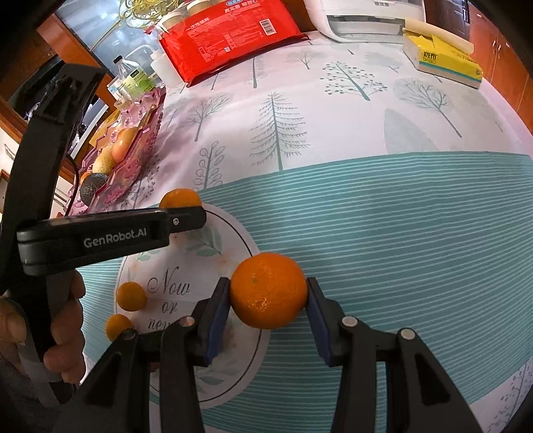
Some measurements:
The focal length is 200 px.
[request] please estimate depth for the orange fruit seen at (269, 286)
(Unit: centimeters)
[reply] 9.8 centimeters
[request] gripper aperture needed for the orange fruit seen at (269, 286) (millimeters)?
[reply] 41 millimeters
